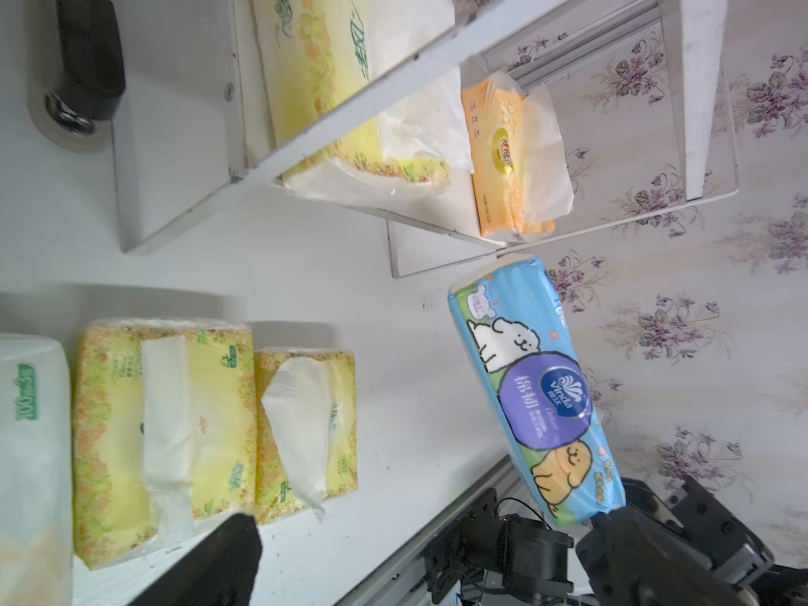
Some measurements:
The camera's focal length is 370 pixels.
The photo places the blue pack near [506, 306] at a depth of 0.200 meters.
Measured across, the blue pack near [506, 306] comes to 0.051 meters.
